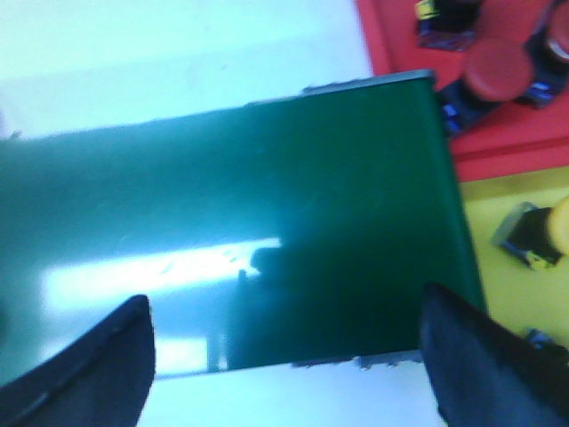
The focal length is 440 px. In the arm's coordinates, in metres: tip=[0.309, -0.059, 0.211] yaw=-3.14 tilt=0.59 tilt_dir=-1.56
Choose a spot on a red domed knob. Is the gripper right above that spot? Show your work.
Red domed knob: pixel (499, 70)
Where the gripper would land: (293, 314)
Offset right in the image ~ 0.117 m
Offset up in the image ~ 0.131 m
Image right, in the arm's axes = (cos(yaw), sin(yaw)) = (cos(-3.14), sin(-3.14)) = (-1.000, -0.002)
Image up, in the arm's axes = (-sin(yaw), cos(yaw)) = (0.002, -1.000)
Move = offset right * image right + offset up * image up = 0.117 * (-1.000, -0.002) + 0.131 * (0.002, -1.000) = (-0.117, -0.131) m
New position = tip + move = (0.309, -0.059) + (-0.117, -0.131) = (0.192, -0.190) m
Length of the move = sqrt((-0.117)**2 + (-0.131)**2) = 0.176 m
Lined up (within 0.02 m)? 0.176 >= 0.02, so no
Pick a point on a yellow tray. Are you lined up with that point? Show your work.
Yellow tray: pixel (526, 298)
Where the gripper would land: (293, 314)
Offset right in the image ~ 0.159 m
Offset up in the image ~ 0.008 m
Image right, in the arm's axes = (cos(yaw), sin(yaw)) = (cos(-3.14), sin(-3.14)) = (-1.000, -0.002)
Image up, in the arm's axes = (-sin(yaw), cos(yaw)) = (0.002, -1.000)
Move = offset right * image right + offset up * image up = 0.159 * (-1.000, -0.002) + 0.008 * (0.002, -1.000) = (-0.159, -0.008) m
New position = tip + move = (0.309, -0.059) + (-0.159, -0.008) = (0.150, -0.067) m
Length of the move = sqrt((-0.159)**2 + (-0.008)**2) = 0.159 m
Lined up (within 0.02 m)? 0.159 >= 0.02, so no
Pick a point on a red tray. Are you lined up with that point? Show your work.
Red tray: pixel (520, 138)
Where the gripper would land: (293, 314)
Offset right in the image ~ 0.165 m
Offset up in the image ~ 0.119 m
Image right, in the arm's axes = (cos(yaw), sin(yaw)) = (cos(-3.14), sin(-3.14)) = (-1.000, -0.002)
Image up, in the arm's axes = (-sin(yaw), cos(yaw)) = (0.002, -1.000)
Move = offset right * image right + offset up * image up = 0.165 * (-1.000, -0.002) + 0.119 * (0.002, -1.000) = (-0.165, -0.119) m
New position = tip + move = (0.309, -0.059) + (-0.165, -0.119) = (0.144, -0.178) m
Length of the move = sqrt((-0.165)**2 + (-0.119)**2) = 0.203 m
Lined up (within 0.02 m)? 0.203 >= 0.02, so no
